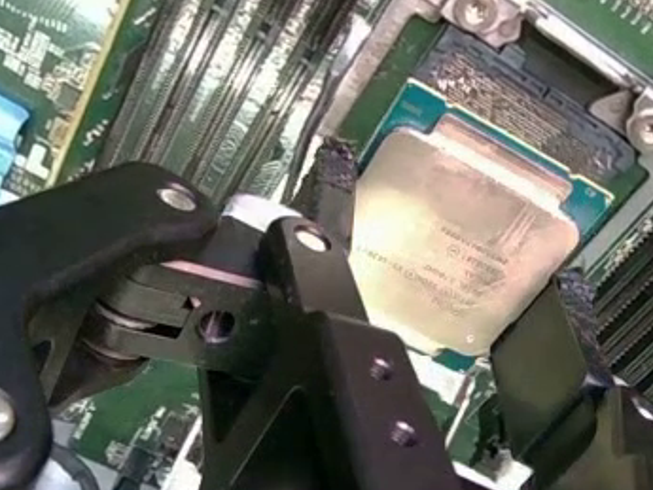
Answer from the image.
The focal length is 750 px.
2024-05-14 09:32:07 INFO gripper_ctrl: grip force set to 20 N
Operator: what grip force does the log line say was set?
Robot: 20 N
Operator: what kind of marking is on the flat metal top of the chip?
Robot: it has several lines of small, faint printed text.
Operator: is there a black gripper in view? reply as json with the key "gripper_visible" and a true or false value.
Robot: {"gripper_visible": true}
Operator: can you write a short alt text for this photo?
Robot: a black robotic gripper reaching toward a metal-topped processor on a green circuit board.
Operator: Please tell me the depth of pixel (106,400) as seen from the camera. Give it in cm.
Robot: 22.4 centimetres
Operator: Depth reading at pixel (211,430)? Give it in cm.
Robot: 10.4 centimetres
